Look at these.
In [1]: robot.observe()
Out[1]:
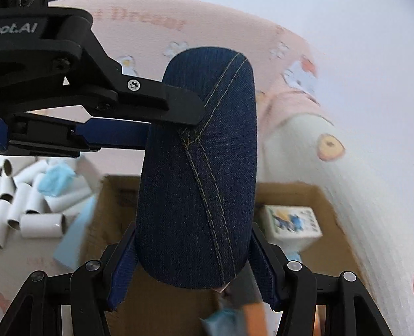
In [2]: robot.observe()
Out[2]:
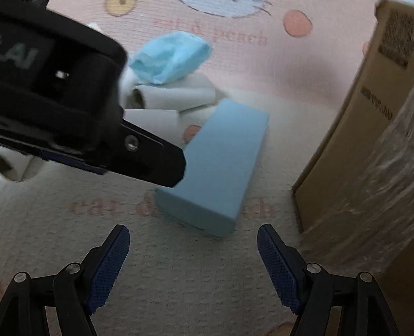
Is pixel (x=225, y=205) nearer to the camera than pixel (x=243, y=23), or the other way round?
Pixel (x=225, y=205)
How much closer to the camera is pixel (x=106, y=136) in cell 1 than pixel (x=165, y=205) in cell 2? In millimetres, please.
24 millimeters
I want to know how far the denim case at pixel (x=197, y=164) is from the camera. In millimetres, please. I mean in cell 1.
About 99 millimeters
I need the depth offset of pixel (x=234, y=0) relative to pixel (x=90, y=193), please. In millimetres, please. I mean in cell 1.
About 65 millimeters
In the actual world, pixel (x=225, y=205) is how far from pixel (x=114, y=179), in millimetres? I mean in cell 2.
About 96 millimeters
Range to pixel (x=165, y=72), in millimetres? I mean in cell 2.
About 199 millimeters
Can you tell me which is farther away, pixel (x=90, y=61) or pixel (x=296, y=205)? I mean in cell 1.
Pixel (x=296, y=205)
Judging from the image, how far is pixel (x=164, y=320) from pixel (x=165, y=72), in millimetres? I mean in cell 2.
About 221 millimeters
